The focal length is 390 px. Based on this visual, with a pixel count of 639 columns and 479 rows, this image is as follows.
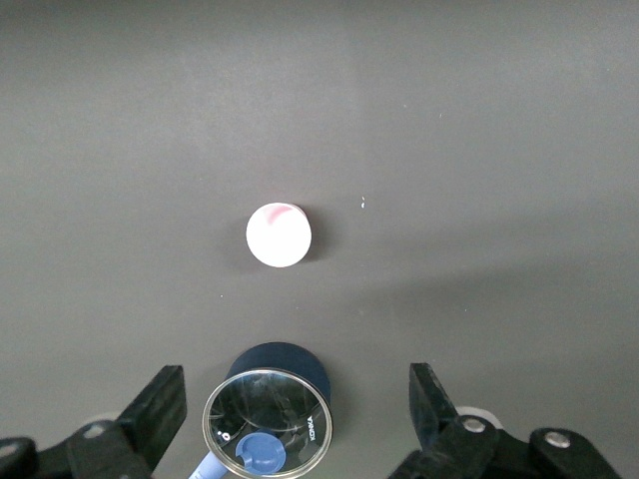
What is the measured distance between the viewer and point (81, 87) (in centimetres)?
50.0

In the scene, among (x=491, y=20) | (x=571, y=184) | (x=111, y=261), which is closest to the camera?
(x=491, y=20)

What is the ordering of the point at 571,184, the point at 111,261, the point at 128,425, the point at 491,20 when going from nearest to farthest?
the point at 128,425 → the point at 491,20 → the point at 571,184 → the point at 111,261

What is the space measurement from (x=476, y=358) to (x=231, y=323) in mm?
363

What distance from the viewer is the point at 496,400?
0.578m

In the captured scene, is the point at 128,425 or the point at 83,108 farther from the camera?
the point at 83,108

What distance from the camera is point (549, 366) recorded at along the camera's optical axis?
56.3 cm

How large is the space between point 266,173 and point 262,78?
0.119 meters

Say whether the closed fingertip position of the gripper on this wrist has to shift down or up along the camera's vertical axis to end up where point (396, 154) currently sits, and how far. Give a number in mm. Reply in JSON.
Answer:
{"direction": "up", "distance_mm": 179}

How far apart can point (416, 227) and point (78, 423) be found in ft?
2.011

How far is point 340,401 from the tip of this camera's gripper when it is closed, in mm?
462

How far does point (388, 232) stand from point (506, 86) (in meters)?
0.234

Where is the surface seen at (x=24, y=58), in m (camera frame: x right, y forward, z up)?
(-0.384, 0.495, 0.238)

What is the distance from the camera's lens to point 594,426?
581mm

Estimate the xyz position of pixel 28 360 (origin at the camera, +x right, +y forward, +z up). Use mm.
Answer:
(-456, 594, -182)

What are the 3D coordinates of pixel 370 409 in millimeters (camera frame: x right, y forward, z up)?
(73, 589, -254)

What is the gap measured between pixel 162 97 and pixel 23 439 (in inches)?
19.05

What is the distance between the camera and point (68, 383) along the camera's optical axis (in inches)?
23.63

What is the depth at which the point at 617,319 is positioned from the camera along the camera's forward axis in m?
0.542

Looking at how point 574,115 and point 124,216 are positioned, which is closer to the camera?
point 574,115

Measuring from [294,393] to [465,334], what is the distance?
25.9 centimetres

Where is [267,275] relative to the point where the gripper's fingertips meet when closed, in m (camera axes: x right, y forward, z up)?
(-0.068, 0.383, 0.016)

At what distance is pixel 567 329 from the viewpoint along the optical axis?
1.801 feet

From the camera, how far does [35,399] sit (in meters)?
0.608

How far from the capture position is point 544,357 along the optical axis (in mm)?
560

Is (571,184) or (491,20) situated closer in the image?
(491,20)

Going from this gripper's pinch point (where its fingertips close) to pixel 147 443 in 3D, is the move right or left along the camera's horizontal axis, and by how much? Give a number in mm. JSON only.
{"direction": "left", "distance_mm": 44}
